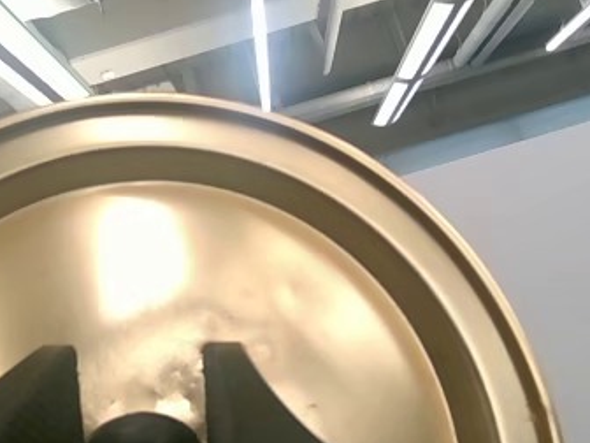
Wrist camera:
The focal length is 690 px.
the point at (543,79) distance from lens - 18.5 feet
distance from the point at (522,116) to the point at (543,79) - 1.1 feet
distance camera to the point at (506,90) - 18.5 feet
farther from camera (the point at (474,215) vs the point at (395,7)) - the point at (395,7)
